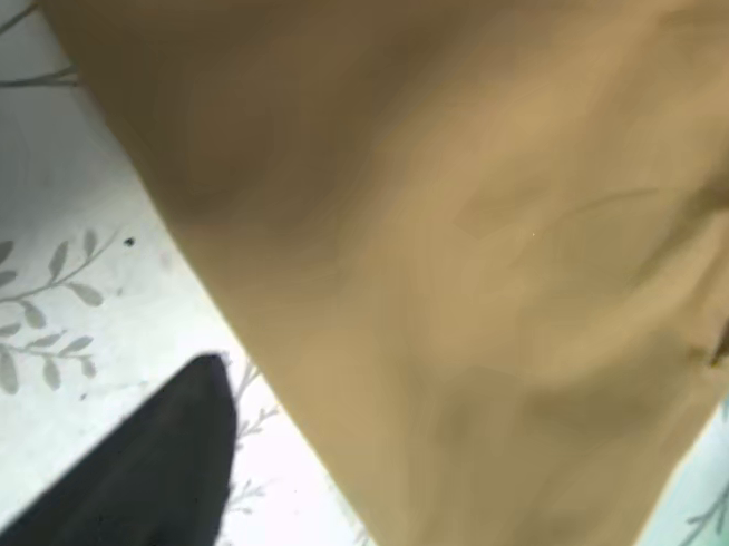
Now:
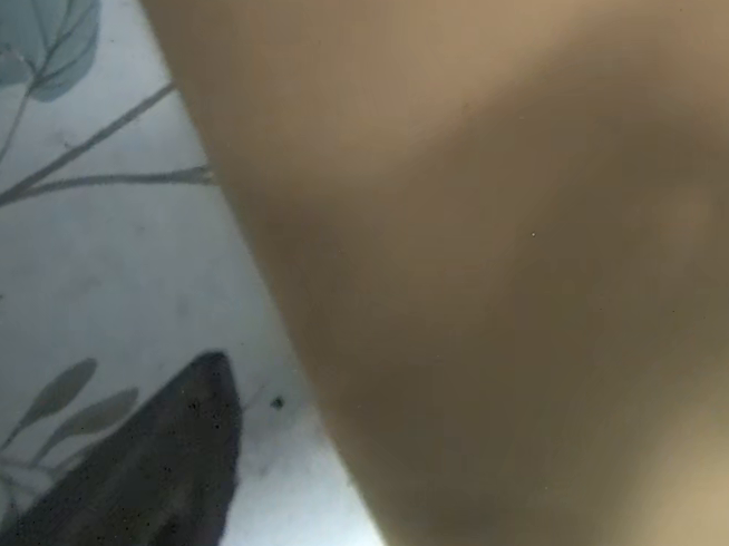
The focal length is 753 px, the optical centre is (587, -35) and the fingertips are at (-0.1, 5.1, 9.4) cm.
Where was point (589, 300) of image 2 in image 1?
[367, 143]
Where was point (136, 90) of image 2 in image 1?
out of view
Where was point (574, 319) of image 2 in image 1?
[357, 157]
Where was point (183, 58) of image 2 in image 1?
out of view
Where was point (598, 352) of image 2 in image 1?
[374, 179]
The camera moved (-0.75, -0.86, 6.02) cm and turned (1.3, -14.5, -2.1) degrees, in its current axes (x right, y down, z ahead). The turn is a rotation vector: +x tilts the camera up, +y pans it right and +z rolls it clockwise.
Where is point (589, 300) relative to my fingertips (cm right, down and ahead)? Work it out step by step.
Match in image 1: (367, 143)
Lens distortion: small
Corrected for the turn = (367, 143) rotated by (-1.3, 14.5, 2.1) degrees = (556, 149)
Parallax in y = 149 − 300 = -151 px
Pixels from centre = 149 − (-35) = 184 px
Depth = (focal length × move down − pixels from centre × move ahead) ÷ parallax = (753 × (-0.86) − 184 × 6.02) ÷ (-151) = (-647.58 − 1107.68) ÷ (-151) = -1755.26 ÷ (-151) = 11.6 cm
Right of the camera ≈ 0.0 cm
Down from the camera ≈ 4.9 cm
Offset = (right, down, depth) − fingertips = (0.0, 4.9, 11.6) − (-0.1, 5.1, 9.4) = (0.1, -0.2, 2.2) cm
Between the fingers? no
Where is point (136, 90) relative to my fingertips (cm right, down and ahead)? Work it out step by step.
Match in image 1: out of view, so can't triangulate
Depth by eye ≈ 12.1 cm
Right of the camera = (x − centre x) × depth ÷ focal length = (136 − 587) × 12.1 ÷ 753 = -7.2 cm
Down from the camera = (y − centre y) × depth ÷ focal length = (90 − (-35)) × 12.1 ÷ 753 = 2.0 cm
Offset = (right, down, depth) − fingertips = (-7.2, 2.0, 12.1) − (-0.1, 5.1, 9.4) = (-7.1, -3.1, 2.7) cm
Between the fingers? no
